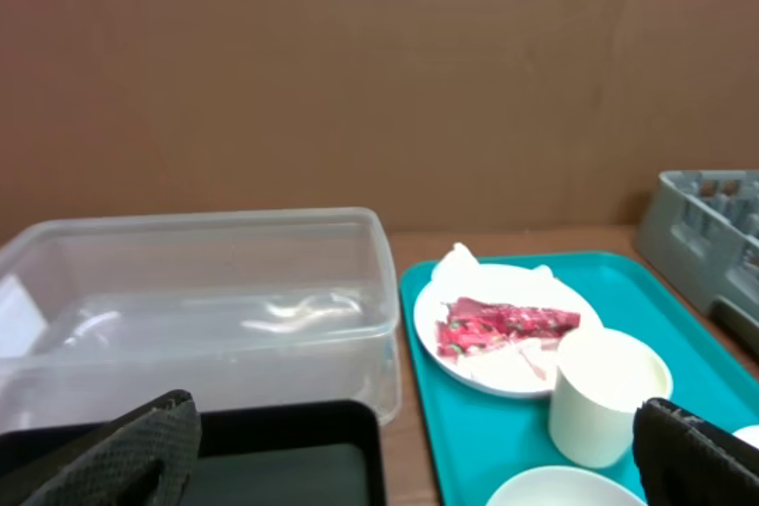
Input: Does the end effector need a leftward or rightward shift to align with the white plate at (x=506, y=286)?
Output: That's right.
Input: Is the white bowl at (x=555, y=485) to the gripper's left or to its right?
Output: The white bowl at (x=555, y=485)? right.
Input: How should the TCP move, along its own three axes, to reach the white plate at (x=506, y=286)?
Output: Go 9.6 cm right, 18.1 cm down and 36.8 cm forward.
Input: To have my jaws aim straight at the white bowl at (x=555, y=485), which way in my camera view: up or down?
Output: Move the hand down.
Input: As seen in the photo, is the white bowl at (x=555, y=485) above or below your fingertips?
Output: The white bowl at (x=555, y=485) appears below the fingertips in the photo.
